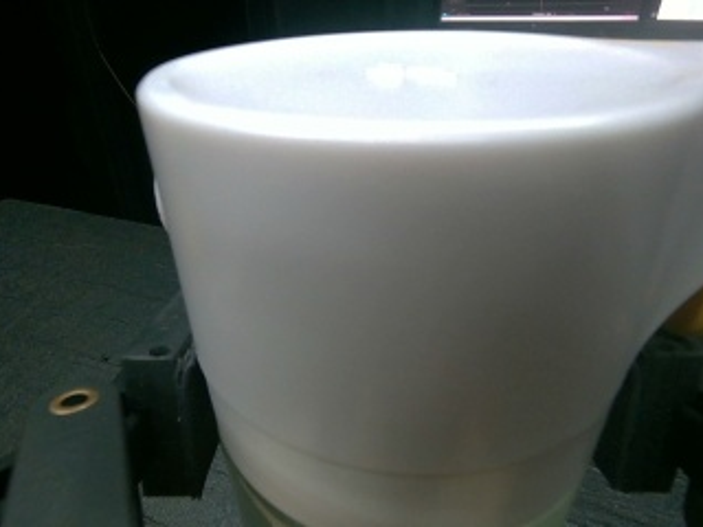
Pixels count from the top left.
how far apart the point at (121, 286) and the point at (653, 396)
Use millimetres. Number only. 231
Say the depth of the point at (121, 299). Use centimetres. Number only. 22.8
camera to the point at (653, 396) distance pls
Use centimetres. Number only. 7.0
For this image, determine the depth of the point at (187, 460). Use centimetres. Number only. 7.5
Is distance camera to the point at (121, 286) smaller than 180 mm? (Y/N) N
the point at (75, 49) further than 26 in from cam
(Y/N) Y
